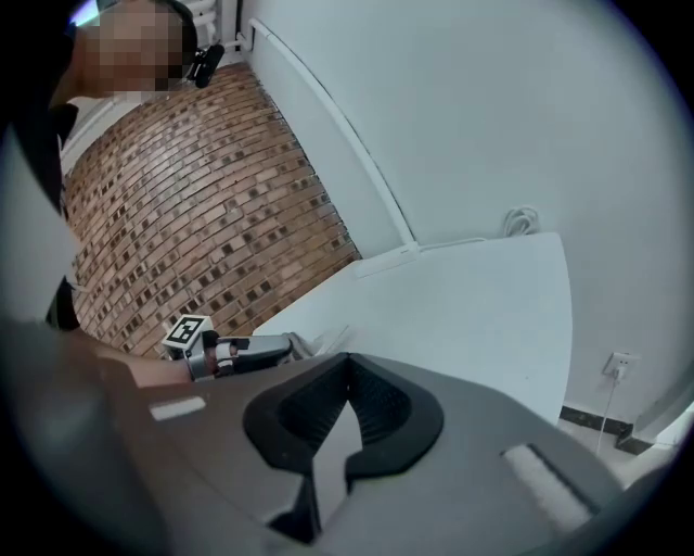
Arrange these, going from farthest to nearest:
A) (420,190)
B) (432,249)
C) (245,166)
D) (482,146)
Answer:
(245,166)
(432,249)
(420,190)
(482,146)

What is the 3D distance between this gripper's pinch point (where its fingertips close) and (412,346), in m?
0.145

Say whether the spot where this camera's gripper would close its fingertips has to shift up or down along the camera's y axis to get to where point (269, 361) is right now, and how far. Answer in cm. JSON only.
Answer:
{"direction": "down", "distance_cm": 6.8}

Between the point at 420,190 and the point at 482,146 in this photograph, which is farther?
the point at 420,190

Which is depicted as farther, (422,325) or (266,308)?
(266,308)

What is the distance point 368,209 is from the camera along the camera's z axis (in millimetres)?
628

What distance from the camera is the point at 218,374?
16.5 cm

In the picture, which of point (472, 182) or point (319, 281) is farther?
point (319, 281)

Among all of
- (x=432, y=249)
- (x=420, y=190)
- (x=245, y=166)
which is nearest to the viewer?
(x=420, y=190)

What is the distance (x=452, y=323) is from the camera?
202 mm

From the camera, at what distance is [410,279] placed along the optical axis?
1.219 ft

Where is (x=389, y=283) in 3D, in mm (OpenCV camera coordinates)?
(100, 27, 411)

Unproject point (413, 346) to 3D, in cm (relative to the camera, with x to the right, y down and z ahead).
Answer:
(8.7, 10.1, 20.6)

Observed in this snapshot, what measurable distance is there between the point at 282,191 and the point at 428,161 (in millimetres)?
683

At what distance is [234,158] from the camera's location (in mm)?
624

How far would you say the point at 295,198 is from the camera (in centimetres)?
76.7

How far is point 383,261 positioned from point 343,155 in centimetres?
43.9

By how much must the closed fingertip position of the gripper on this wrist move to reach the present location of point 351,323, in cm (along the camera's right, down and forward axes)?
(1.0, 5.5, 24.1)

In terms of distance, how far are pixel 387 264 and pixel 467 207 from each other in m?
0.268

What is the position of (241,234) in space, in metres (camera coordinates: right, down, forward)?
(-0.509, -0.183, 0.670)

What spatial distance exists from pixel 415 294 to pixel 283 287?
640 mm

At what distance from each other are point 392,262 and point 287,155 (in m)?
0.792

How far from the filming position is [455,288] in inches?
10.09

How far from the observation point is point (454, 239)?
0.403 metres

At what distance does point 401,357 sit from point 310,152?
3.095 feet

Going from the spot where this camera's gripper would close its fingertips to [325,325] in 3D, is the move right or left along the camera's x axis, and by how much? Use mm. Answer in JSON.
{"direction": "left", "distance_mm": 55}

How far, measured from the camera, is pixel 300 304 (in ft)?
2.136
